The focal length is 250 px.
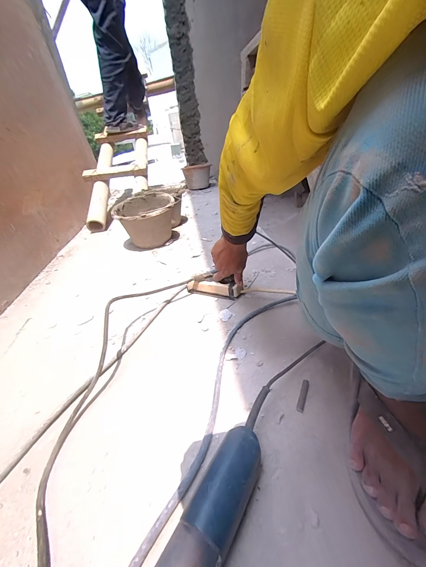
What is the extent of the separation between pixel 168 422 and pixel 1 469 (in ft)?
0.792

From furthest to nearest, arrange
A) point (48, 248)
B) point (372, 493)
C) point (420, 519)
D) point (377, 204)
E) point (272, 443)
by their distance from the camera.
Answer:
point (48, 248) > point (272, 443) > point (372, 493) > point (420, 519) > point (377, 204)

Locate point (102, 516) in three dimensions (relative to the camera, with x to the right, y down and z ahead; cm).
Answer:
(-13.6, 28.9, 31.5)

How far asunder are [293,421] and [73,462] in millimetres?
327

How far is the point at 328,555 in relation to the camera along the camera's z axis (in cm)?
26.1

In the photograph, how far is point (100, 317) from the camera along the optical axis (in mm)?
656

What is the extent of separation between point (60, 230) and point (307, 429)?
3.948 feet

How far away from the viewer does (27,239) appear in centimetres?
90.7

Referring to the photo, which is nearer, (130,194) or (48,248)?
(48,248)

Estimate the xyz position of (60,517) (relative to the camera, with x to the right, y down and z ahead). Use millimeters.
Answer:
(-189, 291, 315)

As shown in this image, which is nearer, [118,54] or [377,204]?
[377,204]

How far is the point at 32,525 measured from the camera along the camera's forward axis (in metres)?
0.312

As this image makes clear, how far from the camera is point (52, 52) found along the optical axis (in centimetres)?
135.2

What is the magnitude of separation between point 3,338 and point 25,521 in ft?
1.521

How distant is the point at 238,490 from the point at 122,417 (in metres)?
0.230

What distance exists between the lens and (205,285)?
2.189 feet

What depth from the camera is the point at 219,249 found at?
0.593 metres

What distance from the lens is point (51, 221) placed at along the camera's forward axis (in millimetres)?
1076

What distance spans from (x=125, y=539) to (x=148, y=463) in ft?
0.263

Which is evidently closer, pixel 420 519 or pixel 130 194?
pixel 420 519

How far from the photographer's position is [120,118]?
4.589ft

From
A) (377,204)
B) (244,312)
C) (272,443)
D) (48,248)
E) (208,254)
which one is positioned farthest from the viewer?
(48,248)

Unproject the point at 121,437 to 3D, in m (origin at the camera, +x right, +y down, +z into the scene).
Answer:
(-0.141, 0.238, 0.391)
